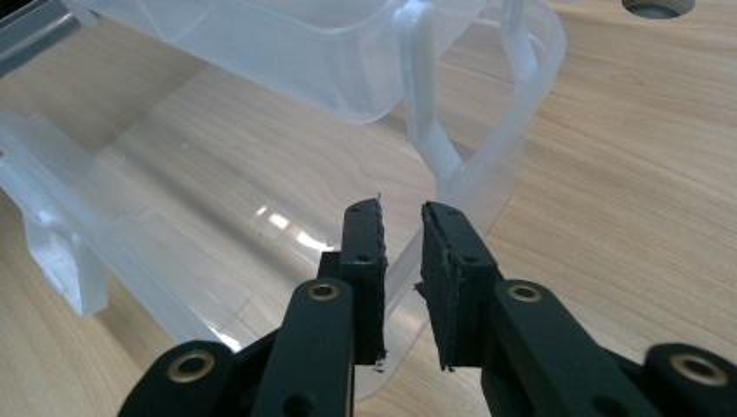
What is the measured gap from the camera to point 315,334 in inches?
2.37

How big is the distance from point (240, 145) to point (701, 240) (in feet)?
0.98

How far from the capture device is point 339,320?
0.06 metres

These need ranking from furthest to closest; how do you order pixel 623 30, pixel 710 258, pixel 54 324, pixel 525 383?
1. pixel 623 30
2. pixel 54 324
3. pixel 710 258
4. pixel 525 383

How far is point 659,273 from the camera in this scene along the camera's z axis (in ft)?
0.62

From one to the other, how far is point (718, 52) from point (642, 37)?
0.05 metres

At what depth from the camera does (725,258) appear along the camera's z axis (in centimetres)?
18.9

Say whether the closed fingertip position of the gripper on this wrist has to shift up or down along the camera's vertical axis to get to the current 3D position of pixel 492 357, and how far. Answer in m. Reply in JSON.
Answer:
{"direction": "down", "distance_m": 0.021}

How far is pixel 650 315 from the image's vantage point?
180mm

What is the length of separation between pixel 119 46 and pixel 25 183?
33.8 cm

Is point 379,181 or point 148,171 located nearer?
point 379,181

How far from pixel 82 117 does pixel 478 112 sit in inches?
14.22

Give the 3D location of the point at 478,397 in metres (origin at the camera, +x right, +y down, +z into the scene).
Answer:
(0.052, 0.087, 0.175)

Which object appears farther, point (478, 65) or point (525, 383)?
point (478, 65)

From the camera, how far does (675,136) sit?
0.23 m

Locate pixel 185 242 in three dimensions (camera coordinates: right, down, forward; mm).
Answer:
(-122, 22, 253)

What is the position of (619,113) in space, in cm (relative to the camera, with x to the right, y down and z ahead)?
(16.7, -6.3, 24.8)

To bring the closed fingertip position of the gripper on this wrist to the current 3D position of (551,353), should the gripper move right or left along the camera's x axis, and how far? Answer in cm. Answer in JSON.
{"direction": "right", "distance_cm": 1.8}

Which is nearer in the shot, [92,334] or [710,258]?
[710,258]

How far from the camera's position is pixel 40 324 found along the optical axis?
240 millimetres

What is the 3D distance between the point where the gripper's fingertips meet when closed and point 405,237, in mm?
114

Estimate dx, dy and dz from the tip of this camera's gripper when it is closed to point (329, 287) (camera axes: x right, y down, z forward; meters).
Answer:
(-0.016, 0.007, -0.039)

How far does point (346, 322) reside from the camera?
0.06 m

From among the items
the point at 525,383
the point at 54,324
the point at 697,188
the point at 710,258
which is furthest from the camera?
the point at 54,324

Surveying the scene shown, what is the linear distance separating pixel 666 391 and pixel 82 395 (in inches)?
10.51

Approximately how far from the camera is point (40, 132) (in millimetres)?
353
